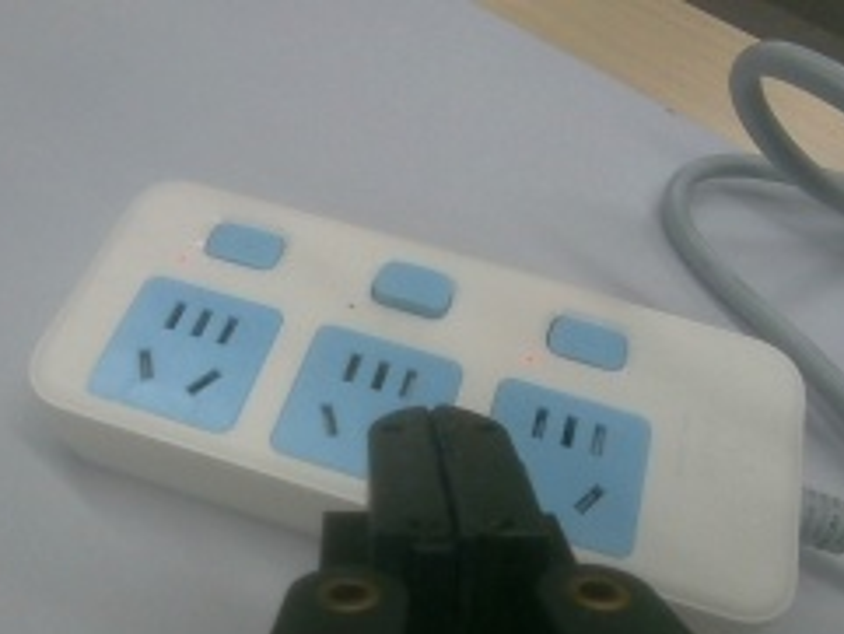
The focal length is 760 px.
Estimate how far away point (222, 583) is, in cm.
17.4
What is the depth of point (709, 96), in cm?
27.8
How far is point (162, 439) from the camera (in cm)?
15.8
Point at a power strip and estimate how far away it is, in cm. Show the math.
Position in the image: (264, 324)
Edges: (65, 308), (800, 504)
Apparent size = √((800 − 65)² + (504 − 308)²) = 761 px
Real size ≈ 16.6 cm
Depth = focal length × real size ÷ apparent size = 760 × 16.6 ÷ 761 = 16.6 cm
